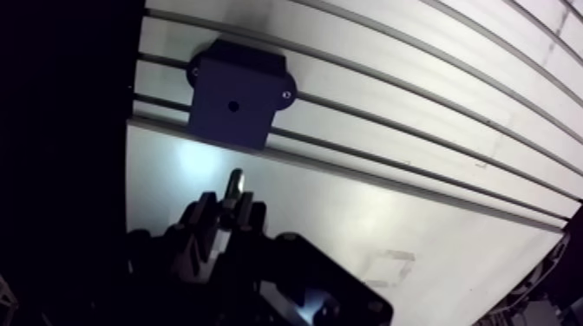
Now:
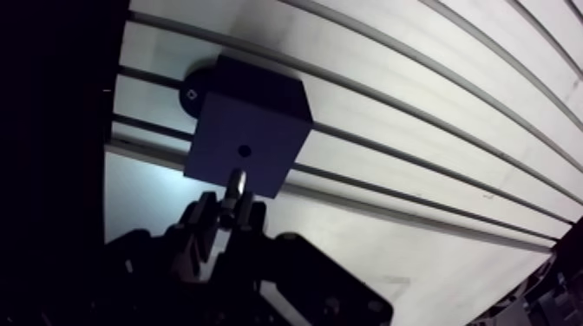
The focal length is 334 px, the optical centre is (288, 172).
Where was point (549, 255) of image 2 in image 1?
[561, 235]
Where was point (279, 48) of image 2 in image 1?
[265, 30]
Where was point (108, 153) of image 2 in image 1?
[129, 126]
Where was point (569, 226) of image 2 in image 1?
[578, 204]
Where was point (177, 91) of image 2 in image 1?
[185, 71]
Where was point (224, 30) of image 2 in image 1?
[219, 18]
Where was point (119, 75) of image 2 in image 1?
[138, 60]
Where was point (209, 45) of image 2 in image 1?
[209, 32]
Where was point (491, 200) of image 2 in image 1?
[484, 170]
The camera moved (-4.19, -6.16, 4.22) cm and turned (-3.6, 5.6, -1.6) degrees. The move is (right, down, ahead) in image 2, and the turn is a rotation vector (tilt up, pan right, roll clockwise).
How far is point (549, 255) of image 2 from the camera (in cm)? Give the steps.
In image 1: (561, 235)
Lens distortion: too large to triangulate
Depth by eye ≈ 52.2 cm
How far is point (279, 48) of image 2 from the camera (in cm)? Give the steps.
In image 1: (265, 30)
Lens distortion: too large to triangulate
Depth by eye ≈ 25.4 cm
